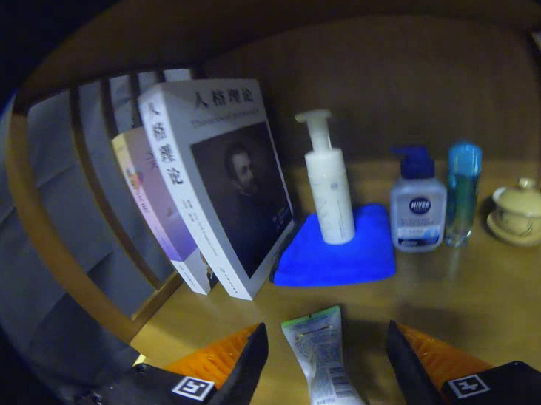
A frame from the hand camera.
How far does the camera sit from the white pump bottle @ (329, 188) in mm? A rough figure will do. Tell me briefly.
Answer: Estimated at 254 mm.
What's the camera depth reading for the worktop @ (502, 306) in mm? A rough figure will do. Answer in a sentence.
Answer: It's 121 mm away.
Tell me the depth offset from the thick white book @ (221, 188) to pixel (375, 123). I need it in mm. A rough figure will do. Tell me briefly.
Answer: Around 55 mm deeper.
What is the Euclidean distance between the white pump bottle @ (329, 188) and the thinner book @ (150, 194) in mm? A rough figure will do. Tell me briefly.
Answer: Around 191 mm.
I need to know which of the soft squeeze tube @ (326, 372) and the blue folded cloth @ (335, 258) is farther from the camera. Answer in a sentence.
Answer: The blue folded cloth is further away.
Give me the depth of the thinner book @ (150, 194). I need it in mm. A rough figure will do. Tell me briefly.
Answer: Roughly 234 mm.
